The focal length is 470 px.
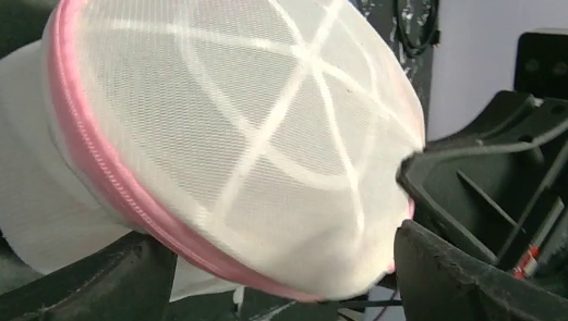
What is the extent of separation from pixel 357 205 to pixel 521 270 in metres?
0.120

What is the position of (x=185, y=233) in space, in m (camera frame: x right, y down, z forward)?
(-0.026, 0.020, 0.126)

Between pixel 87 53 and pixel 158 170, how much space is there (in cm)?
3.6

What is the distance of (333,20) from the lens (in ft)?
0.625

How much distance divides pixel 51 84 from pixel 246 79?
0.055 metres

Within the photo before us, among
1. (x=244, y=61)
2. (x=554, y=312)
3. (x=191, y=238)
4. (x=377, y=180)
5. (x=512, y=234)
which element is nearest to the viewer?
(x=554, y=312)

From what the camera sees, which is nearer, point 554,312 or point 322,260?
point 554,312

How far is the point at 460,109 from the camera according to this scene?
77.5 centimetres

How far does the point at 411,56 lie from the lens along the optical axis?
0.665 meters

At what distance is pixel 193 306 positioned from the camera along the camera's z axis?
14.34 inches

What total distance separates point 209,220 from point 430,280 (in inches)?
2.31

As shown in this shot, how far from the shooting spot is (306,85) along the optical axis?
163 mm

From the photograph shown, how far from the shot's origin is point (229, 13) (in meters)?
0.157

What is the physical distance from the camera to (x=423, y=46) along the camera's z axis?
2.258ft

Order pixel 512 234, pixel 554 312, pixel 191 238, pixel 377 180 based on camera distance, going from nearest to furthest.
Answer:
pixel 554 312, pixel 191 238, pixel 377 180, pixel 512 234

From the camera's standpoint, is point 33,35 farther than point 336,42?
Yes

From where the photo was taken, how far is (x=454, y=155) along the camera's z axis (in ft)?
0.713

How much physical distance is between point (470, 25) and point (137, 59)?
739mm

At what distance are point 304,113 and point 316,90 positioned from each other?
0.012 metres

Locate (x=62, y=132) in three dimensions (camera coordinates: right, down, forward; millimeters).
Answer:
(-57, -7, 122)

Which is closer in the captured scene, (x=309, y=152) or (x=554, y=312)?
(x=554, y=312)

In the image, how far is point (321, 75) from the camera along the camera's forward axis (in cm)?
16.9

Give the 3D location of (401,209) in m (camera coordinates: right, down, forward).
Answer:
(0.050, 0.021, 0.198)
